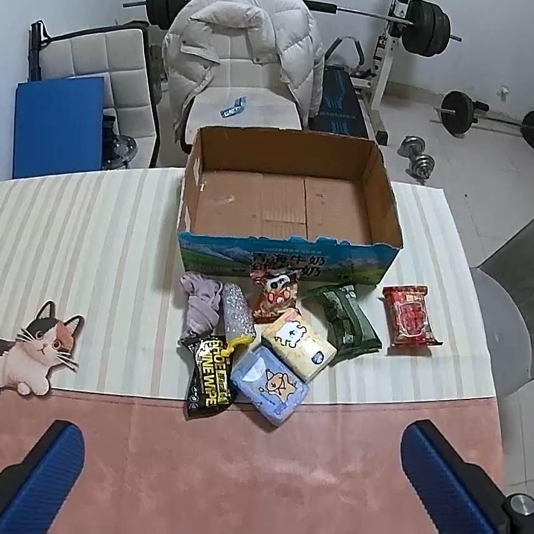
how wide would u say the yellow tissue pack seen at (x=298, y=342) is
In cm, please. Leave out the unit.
6.0
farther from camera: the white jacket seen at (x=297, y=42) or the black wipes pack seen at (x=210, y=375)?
white jacket
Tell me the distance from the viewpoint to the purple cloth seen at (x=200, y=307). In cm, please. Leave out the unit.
54.2
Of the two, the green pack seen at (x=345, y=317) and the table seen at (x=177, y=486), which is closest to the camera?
table
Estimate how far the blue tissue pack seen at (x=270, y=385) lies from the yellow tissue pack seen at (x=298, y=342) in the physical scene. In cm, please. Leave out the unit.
7.0
